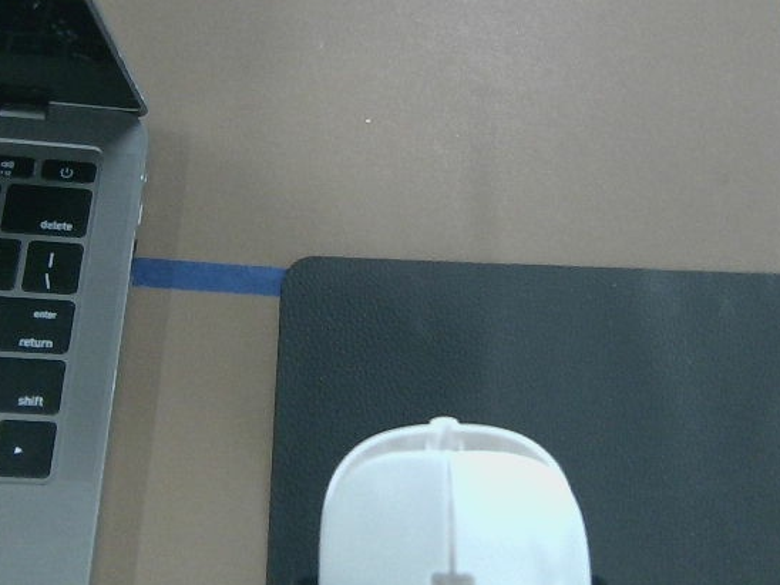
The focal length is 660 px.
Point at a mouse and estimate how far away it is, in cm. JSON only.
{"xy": [443, 506], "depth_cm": 13.3}
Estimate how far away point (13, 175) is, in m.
0.21
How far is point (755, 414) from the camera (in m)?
0.23
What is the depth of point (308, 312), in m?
0.22
